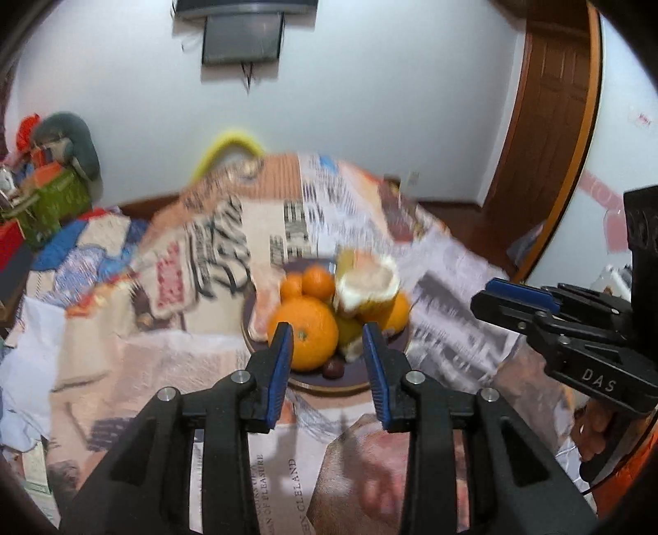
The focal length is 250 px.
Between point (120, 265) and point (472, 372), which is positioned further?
point (120, 265)

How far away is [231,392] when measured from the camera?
70 millimetres

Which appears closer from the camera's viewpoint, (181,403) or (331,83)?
(181,403)

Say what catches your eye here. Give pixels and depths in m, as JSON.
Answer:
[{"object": "desk", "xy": [465, 329], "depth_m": 0.292}, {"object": "dark round plate", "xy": [354, 381], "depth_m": 0.225}, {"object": "large orange", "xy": [313, 338], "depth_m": 0.210}]

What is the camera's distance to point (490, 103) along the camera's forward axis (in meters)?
1.440

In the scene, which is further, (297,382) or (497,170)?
(497,170)

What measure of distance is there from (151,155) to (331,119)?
1.071m

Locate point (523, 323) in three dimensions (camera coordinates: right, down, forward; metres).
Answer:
(0.106, 0.031, 0.106)

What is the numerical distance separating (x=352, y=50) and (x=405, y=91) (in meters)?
0.445

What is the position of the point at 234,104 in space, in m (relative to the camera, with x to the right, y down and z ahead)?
(-0.507, -0.858, 1.081)

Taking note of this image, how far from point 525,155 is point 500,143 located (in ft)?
0.955

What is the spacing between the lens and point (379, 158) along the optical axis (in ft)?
5.172

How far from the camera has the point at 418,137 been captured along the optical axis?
1.543 meters

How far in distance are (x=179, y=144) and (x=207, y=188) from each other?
90.5 centimetres

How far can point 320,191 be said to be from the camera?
56.7 centimetres

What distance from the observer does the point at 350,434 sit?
188 mm

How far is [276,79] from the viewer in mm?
1059

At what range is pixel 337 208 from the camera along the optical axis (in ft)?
1.766
